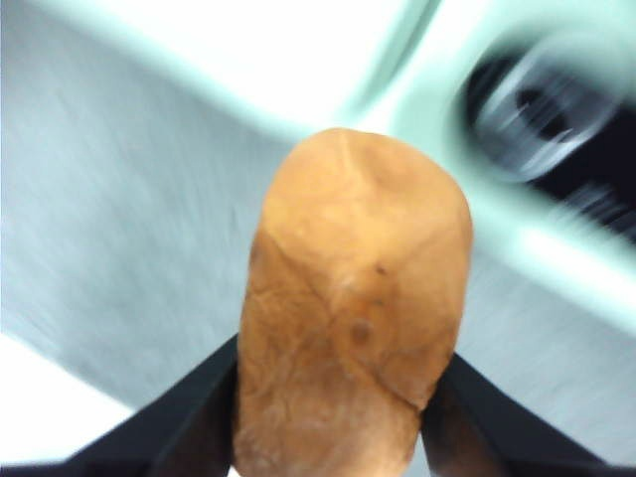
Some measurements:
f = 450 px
the surface at column 275, row 308 camera range: 90mm
distant one of the surface at column 67, row 263, the surface at column 526, row 365: the surface at column 67, row 263
distance from camera to the surface at column 250, row 316: 94mm
the surface at column 298, row 330 z distance from camera: 89mm
